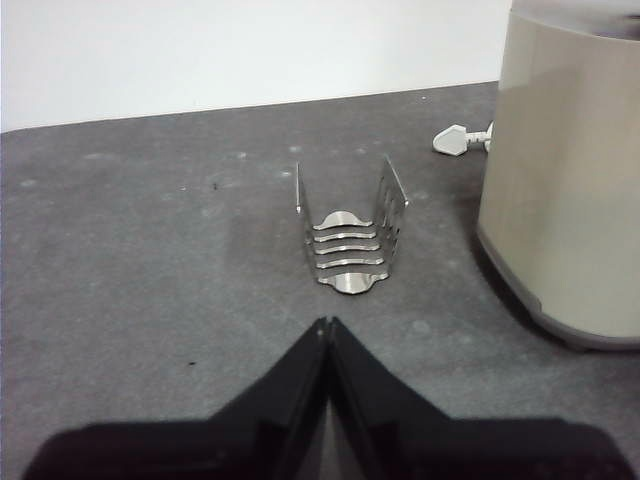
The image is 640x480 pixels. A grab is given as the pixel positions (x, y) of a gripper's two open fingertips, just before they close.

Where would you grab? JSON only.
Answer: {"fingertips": [[374, 209], [408, 205]]}

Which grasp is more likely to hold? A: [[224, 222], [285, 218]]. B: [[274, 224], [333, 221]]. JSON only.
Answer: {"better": "B", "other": "misses"}

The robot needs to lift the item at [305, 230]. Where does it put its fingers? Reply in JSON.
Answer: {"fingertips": [[286, 227], [321, 224]]}

